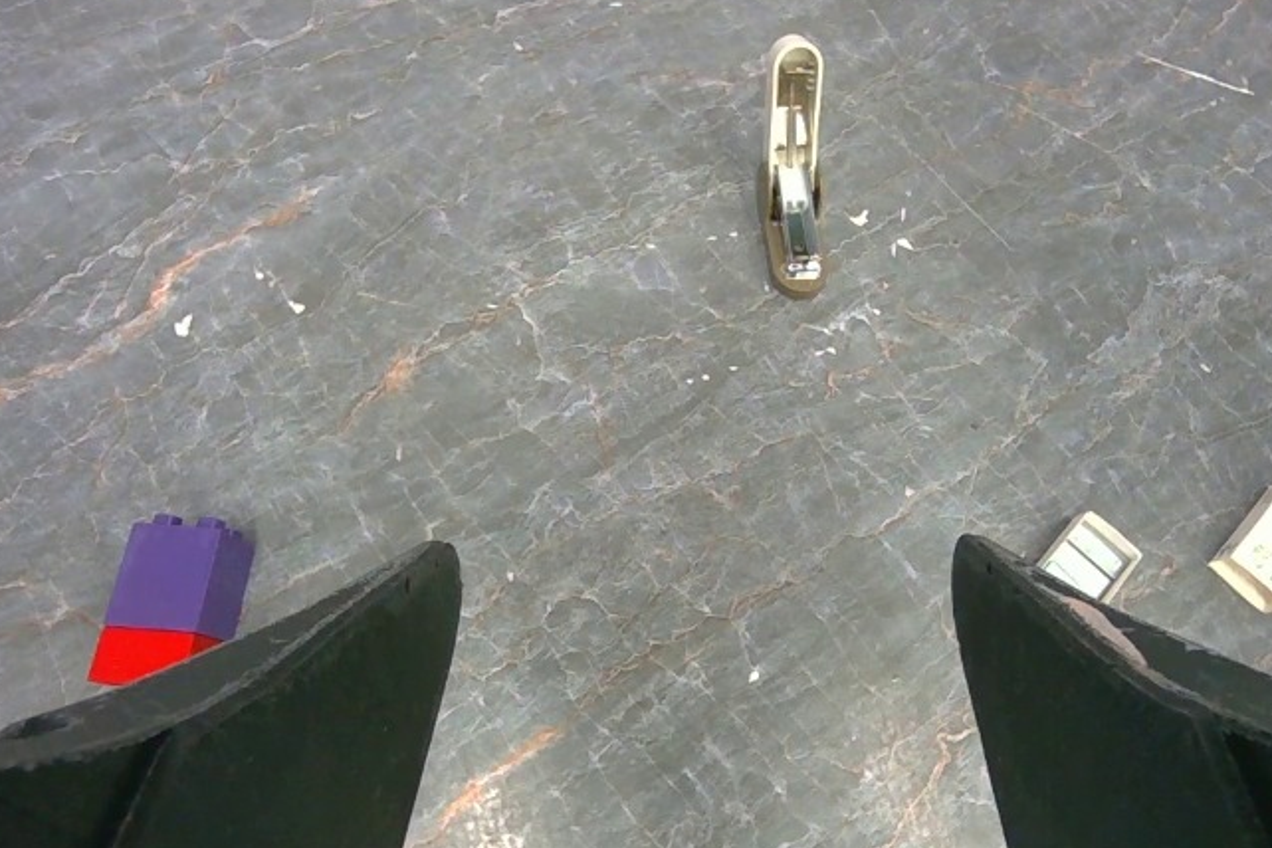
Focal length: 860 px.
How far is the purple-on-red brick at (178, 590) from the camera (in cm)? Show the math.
Real size ~ 3.8 cm
Edges: (174, 631), (187, 525)
Apparent size = sqrt((187 - 174)**2 + (631 - 525)**2) = 107 px
Depth = focal length * real size / apparent size = 860 * 3.8 / 107 = 30.5 cm
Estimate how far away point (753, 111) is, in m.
0.44
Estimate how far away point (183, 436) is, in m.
0.35
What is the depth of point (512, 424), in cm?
37.0
